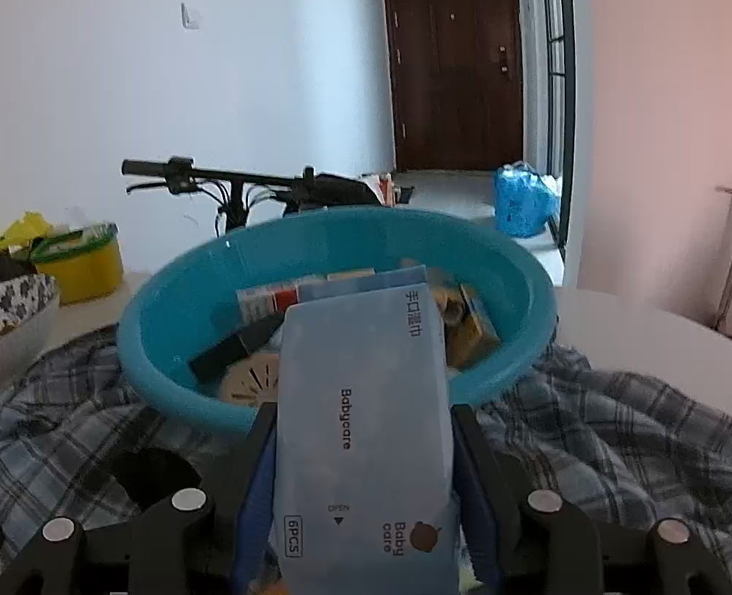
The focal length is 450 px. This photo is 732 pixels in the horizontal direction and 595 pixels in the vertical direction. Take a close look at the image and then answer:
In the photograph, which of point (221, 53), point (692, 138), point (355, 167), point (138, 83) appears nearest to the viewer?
point (138, 83)

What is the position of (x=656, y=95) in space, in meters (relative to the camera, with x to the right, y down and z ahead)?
(0.950, -0.657, 1.138)

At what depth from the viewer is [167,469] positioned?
0.779ft

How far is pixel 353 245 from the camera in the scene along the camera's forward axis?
0.494m

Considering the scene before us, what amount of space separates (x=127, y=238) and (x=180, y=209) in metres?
0.253

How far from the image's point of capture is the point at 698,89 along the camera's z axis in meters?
1.070

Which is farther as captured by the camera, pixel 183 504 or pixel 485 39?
pixel 485 39

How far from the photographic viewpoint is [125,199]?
1.073 m

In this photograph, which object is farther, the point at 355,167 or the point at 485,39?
the point at 485,39

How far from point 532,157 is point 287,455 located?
369.9 centimetres

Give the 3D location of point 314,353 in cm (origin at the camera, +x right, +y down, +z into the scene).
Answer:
(-1.3, 1.4, 11.3)

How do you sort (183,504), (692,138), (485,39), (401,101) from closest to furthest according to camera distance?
(183,504), (692,138), (485,39), (401,101)

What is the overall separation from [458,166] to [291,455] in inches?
166.21

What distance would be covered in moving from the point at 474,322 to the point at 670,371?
21.1 cm

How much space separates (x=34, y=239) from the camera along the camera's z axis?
0.607m

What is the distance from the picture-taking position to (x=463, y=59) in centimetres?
353.3

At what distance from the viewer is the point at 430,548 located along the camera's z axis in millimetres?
83

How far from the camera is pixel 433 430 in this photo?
0.314ft

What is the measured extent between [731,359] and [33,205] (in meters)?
1.225

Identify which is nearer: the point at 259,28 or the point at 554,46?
the point at 259,28

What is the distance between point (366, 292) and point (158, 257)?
1274 millimetres

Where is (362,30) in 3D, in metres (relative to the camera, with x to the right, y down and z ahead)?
(-0.019, -1.965, 2.909)

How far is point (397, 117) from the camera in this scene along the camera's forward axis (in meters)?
3.951
